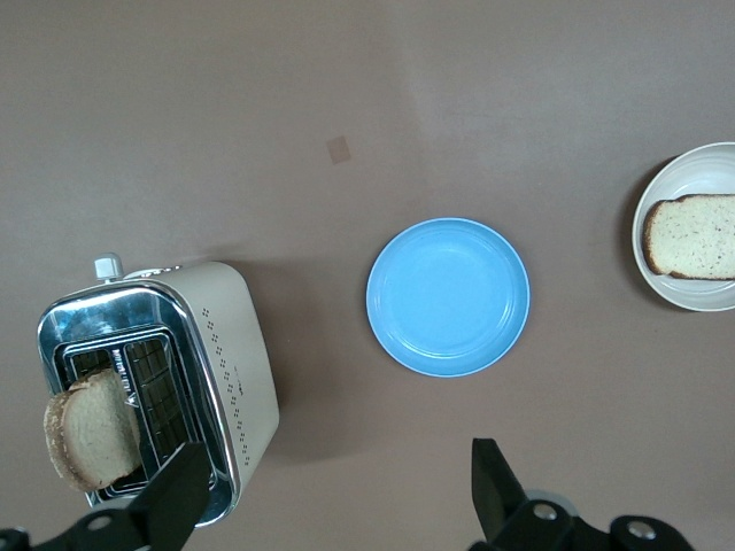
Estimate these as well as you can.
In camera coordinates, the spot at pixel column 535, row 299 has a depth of 0.562 m.
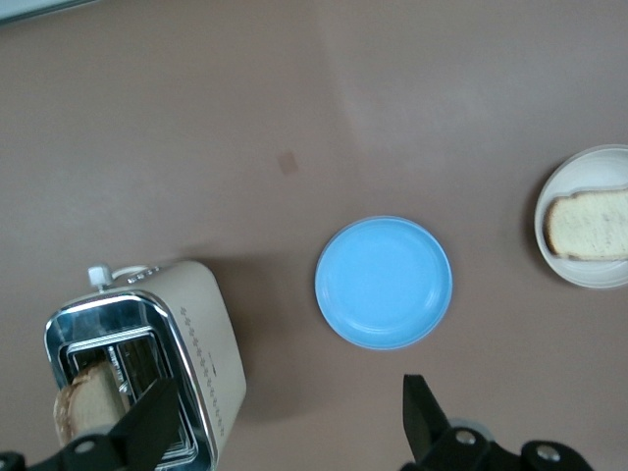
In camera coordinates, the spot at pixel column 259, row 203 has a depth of 0.567 m.
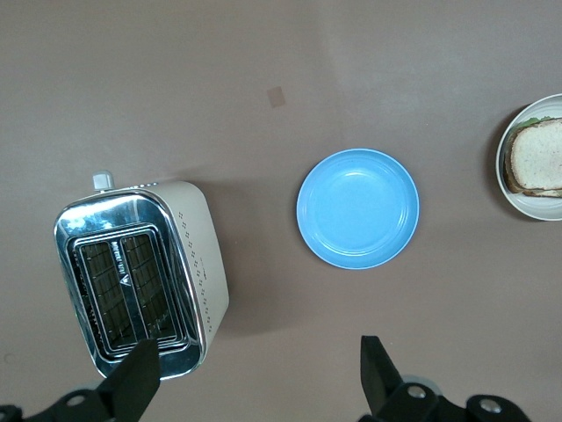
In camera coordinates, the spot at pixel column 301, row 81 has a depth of 0.545 m.
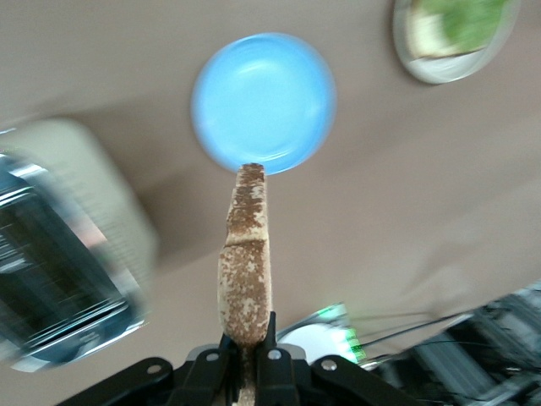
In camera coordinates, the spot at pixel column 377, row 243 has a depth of 0.665 m.
